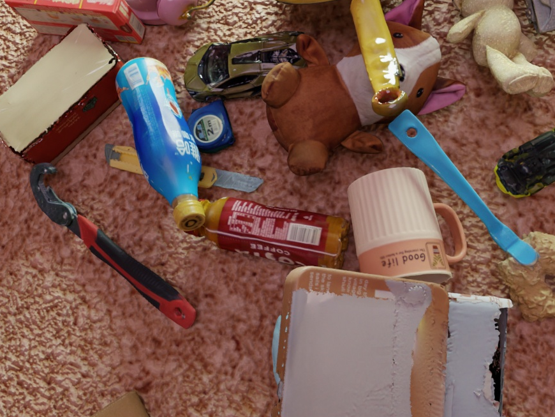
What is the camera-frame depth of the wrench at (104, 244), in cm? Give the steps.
Opposite edges: (31, 171), (188, 328)
True size across the view ≈ 25.3 cm
Size in pixels = √((188 − 31)² + (328 − 171)²) = 222 px
Focal length ≈ 590 px
Depth = focal length × true size ÷ size in pixels = 590 × 25.3 ÷ 222 = 67.2 cm
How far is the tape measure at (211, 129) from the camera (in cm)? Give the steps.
Opposite edges: (202, 106), (220, 150)
True size across the view ≈ 5.4 cm
Size in pixels = √((220 − 202)² + (150 − 106)²) = 48 px
Depth = focal length × true size ÷ size in pixels = 590 × 5.4 ÷ 48 = 66.4 cm
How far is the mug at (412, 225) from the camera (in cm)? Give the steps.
Opposite edges: (352, 226), (462, 226)
True size across the view ≈ 10.8 cm
Size in pixels = 462 − 352 = 110 px
Depth = focal length × true size ÷ size in pixels = 590 × 10.8 ÷ 110 = 57.9 cm
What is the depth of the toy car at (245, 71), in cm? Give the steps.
Opposite edges: (183, 78), (303, 58)
True size across the view ≈ 13.9 cm
Size in pixels = √((303 − 183)² + (78 − 58)²) = 122 px
Depth = focal length × true size ÷ size in pixels = 590 × 13.9 ÷ 122 = 67.2 cm
